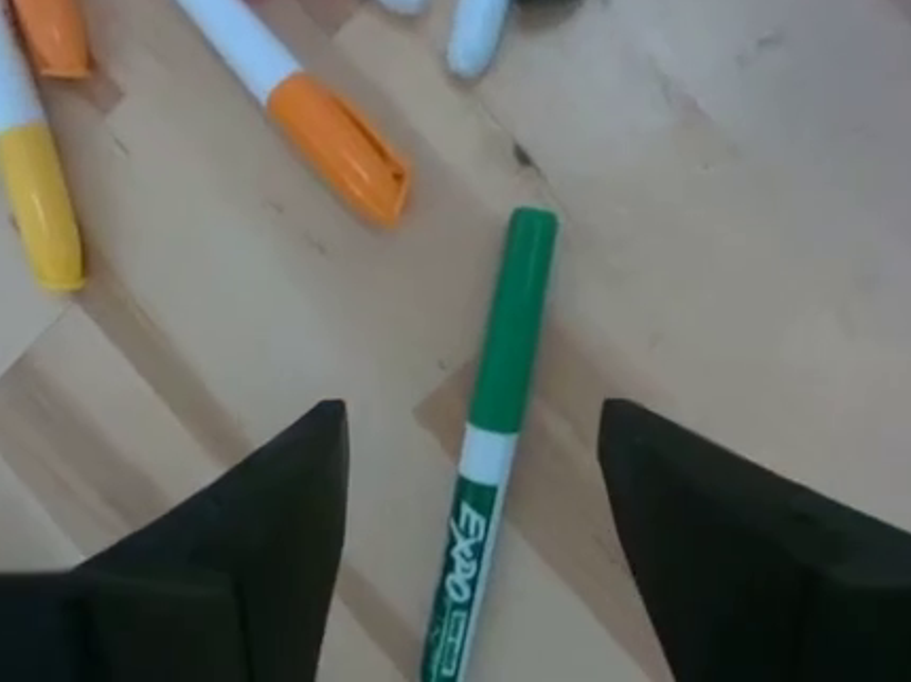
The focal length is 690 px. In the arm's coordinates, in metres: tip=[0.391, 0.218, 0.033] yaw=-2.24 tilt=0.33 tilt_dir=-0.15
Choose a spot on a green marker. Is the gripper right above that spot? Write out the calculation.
Green marker: at (494, 418)
Where the gripper would land: (488, 380)
Offset right in the image ≈ 0.002 m
Offset up in the image ≈ -0.007 m
Image right, in the arm's axes = (cos(yaw), sin(yaw)) = (cos(-2.24), sin(-2.24)) = (-0.620, -0.784)
Image up, in the arm's axes = (-sin(yaw), cos(yaw)) = (0.784, -0.620)
Move = offset right × image right + offset up × image up = 0.002 × (-0.620, -0.784) + (-0.007) × (0.784, -0.620) = (-0.007, 0.003) m
New position = tip + move = (0.391, 0.218) + (-0.007, 0.003) = (0.384, 0.221) m
Length of the move = √((-0.007)² + 0.003²) = 0.008 m
Lined up (within 0.02 m)? 0.008 < 0.02, so yes
